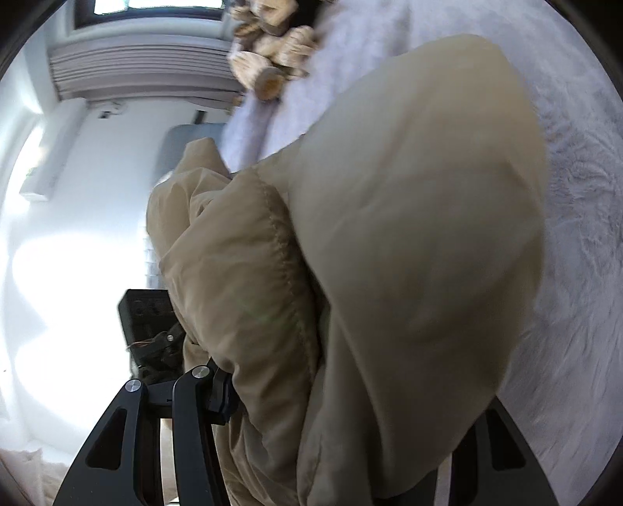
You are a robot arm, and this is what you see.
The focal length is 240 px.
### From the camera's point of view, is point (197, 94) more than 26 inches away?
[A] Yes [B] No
A

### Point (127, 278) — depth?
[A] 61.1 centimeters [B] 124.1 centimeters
B

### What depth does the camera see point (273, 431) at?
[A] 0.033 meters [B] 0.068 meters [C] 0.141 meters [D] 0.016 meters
B

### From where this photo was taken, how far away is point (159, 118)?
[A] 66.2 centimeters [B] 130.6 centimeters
B

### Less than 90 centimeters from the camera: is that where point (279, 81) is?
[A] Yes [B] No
A

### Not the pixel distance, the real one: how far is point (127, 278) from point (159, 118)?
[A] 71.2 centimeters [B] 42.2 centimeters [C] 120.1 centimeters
C

